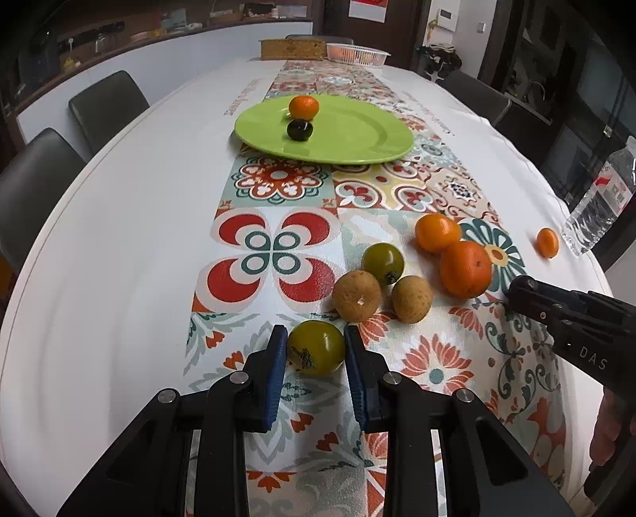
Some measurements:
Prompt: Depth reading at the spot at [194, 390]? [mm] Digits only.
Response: 111

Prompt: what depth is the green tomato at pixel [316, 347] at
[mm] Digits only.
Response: 103

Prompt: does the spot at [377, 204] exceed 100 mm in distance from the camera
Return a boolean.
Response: True

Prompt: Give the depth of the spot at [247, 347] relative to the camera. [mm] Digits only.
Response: 128

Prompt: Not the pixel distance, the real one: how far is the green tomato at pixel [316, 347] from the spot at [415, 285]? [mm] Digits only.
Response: 67

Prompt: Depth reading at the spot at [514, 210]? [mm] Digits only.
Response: 227

